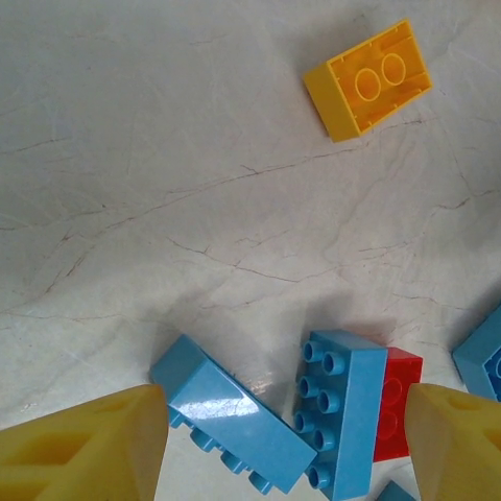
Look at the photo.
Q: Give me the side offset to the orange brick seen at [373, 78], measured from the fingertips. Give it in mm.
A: 37 millimeters right
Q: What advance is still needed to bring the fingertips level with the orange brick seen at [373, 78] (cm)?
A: 11.6 centimeters
